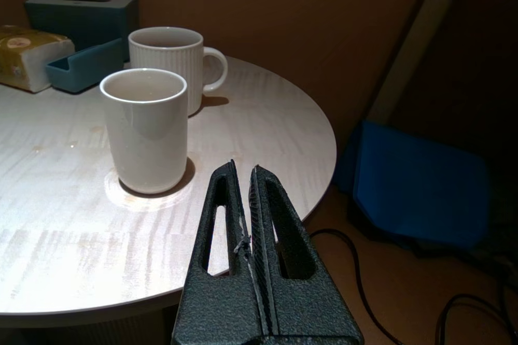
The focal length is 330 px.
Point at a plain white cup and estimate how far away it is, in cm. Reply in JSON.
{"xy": [145, 129], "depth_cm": 26.6}
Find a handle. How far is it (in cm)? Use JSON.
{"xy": [225, 70], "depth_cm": 45.2}
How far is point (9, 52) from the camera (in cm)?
46.0
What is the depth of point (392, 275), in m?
0.64
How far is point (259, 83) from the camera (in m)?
0.56
